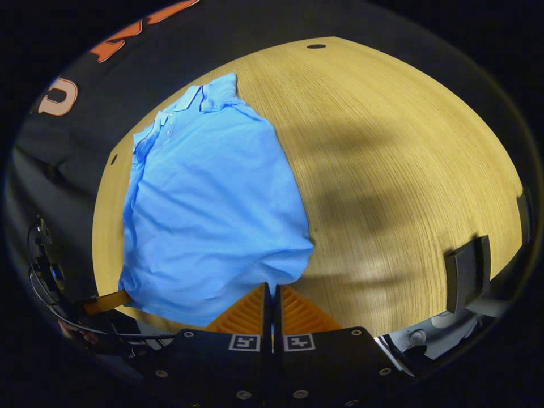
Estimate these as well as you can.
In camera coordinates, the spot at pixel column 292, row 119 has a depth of 20.9 cm.
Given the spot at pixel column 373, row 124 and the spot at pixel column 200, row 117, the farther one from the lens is the spot at pixel column 200, row 117.
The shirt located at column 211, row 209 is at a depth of 20.3 cm.
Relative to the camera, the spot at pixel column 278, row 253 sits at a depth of 16.0 cm.
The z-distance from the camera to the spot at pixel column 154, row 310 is 18.6 cm.
